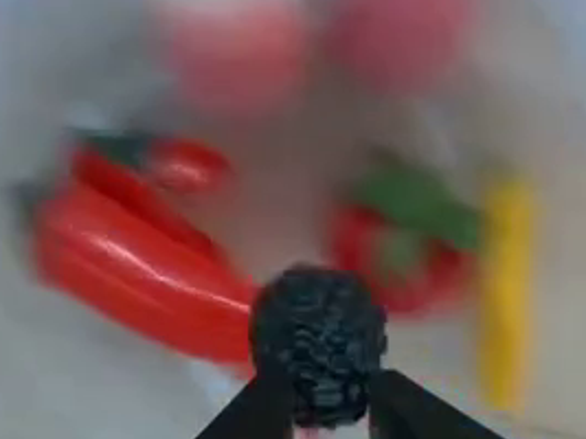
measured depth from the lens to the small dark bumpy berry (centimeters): 11.1
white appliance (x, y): No white appliance visible.
